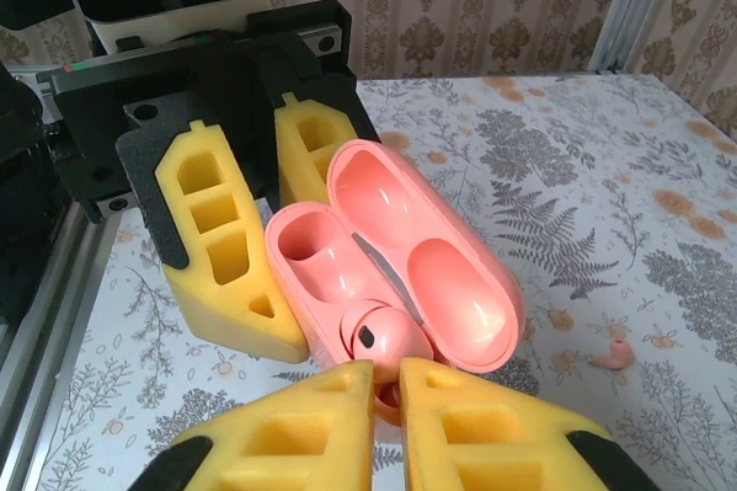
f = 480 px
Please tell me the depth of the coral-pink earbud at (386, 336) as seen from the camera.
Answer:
93 mm
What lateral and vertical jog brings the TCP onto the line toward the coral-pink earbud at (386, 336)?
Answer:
0 mm to the left / 8 mm up
